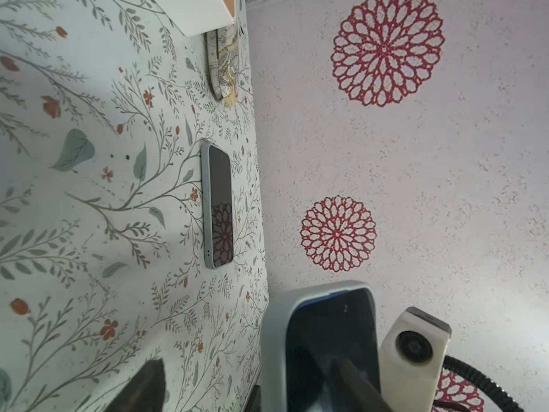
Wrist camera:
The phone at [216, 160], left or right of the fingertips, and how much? Left by 1.8 in
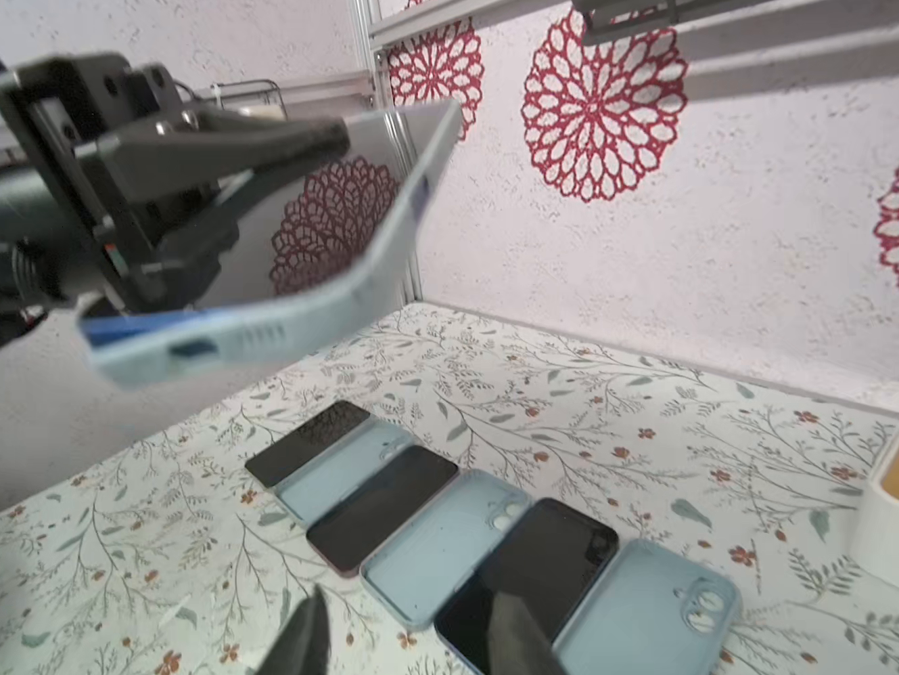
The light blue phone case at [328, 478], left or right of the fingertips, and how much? Left by 3.6 in
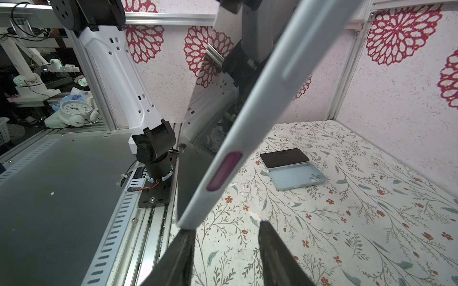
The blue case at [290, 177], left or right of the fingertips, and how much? Right by 7.0 in
